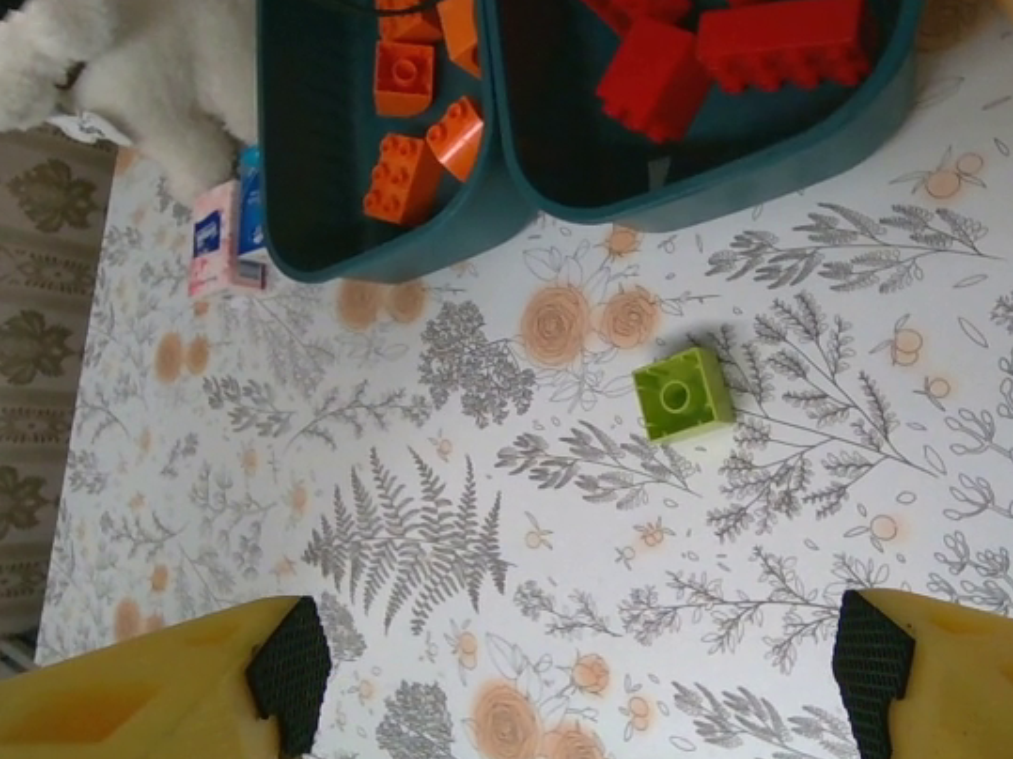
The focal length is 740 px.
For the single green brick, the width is 4 cm.
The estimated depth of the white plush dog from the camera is 42 cm.
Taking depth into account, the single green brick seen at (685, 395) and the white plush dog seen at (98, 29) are 40 cm apart.
